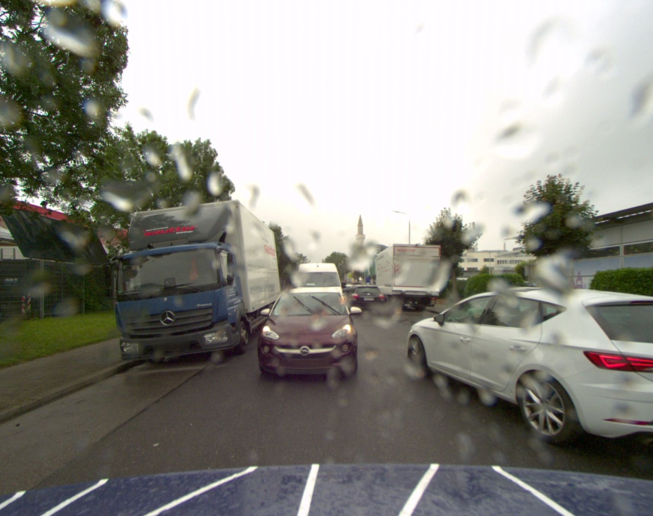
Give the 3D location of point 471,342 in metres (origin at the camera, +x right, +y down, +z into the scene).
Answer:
(1.77, 1.05, 4.31)

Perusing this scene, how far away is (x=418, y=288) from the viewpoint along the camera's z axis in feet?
63.0

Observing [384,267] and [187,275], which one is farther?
[384,267]

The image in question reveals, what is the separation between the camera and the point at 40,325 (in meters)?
12.9

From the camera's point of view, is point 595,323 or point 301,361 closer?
point 595,323

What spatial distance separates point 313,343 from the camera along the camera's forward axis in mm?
5536

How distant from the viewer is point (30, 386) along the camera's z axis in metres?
6.03

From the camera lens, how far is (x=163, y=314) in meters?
6.54

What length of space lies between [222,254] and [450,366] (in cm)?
548

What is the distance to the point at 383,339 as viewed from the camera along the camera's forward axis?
34.0ft

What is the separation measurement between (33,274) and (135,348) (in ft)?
36.5

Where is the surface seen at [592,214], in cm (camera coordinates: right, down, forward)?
(1166, -185, 1616)

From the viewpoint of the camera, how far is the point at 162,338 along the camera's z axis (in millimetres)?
6544

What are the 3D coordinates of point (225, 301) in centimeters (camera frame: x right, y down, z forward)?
(-206, 89, 699)

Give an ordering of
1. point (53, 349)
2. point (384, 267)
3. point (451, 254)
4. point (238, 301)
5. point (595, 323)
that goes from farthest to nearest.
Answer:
point (451, 254) → point (384, 267) → point (53, 349) → point (238, 301) → point (595, 323)

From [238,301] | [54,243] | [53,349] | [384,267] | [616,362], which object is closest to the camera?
[616,362]

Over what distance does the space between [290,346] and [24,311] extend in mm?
14588

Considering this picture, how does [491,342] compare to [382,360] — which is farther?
[382,360]

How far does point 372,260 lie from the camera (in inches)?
2188

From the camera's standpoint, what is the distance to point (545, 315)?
141 inches

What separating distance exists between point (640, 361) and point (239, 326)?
7.24 meters

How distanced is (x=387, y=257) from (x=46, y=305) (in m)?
17.1

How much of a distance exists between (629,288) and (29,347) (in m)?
17.8
